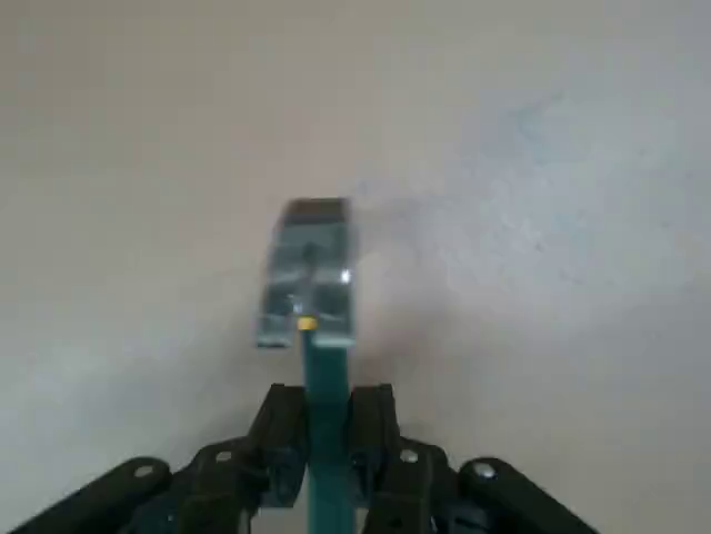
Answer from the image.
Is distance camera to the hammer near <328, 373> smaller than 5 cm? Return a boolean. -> false
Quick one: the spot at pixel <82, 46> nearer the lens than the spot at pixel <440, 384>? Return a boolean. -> false
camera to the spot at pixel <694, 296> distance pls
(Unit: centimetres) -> 18.6 cm
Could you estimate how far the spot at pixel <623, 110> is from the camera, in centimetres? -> 19.5 cm
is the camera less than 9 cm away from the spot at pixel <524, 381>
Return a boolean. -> false
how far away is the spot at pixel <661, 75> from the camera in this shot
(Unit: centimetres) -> 19.5 cm
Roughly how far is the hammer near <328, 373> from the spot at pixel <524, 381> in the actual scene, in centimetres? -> 10.7 cm
